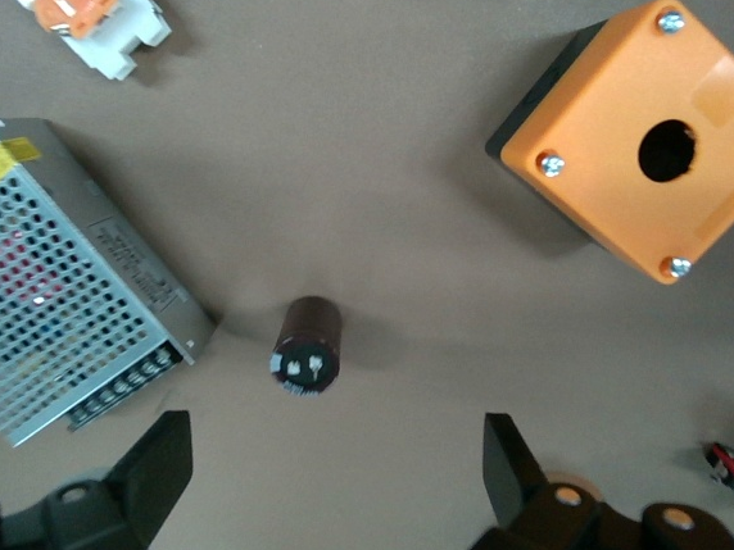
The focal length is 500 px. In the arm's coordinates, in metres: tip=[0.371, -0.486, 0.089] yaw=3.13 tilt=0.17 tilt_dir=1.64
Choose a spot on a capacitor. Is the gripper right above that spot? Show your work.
Capacitor: pixel (307, 344)
Going straight down, the gripper lands at: (342, 366)
Gap right in the image ≈ -0.015 m
Gap up in the image ≈ 0.012 m
Image right, in the arm's axes = (cos(yaw), sin(yaw)) = (cos(3.13), sin(3.13)) = (-1.000, 0.012)
Image up, in the arm's axes = (-sin(yaw), cos(yaw)) = (-0.012, -1.000)
Move = gap right × image right + gap up × image up = -0.015 × (-1.000, 0.012) + 0.012 × (-0.012, -1.000) = (0.015, -0.012) m
New position = tip + move = (0.371, -0.486) + (0.015, -0.012) = (0.386, -0.498) m
Length of the move = √(0.015² + (-0.012)²) = 0.019 m
Lined up (within 0.02 m)? 0.019 < 0.02, so yes
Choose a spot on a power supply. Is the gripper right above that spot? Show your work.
Power supply: pixel (50, 272)
Going straight down, the gripper lands at: (342, 366)
Gap right in the image ≈ -0.122 m
Gap up in the image ≈ 0.044 m
Image right, in the arm's axes = (cos(yaw), sin(yaw)) = (cos(3.13), sin(3.13)) = (-1.000, 0.012)
Image up, in the arm's axes = (-sin(yaw), cos(yaw)) = (-0.012, -1.000)
Move = gap right × image right + gap up × image up = -0.122 × (-1.000, 0.012) + 0.044 × (-0.012, -1.000) = (0.121, -0.045) m
New position = tip + move = (0.371, -0.486) + (0.121, -0.045) = (0.492, -0.531) m
Length of the move = √(0.121² + (-0.045)²) = 0.129 m
Lined up (within 0.02 m)? 0.129 ≥ 0.02, so no
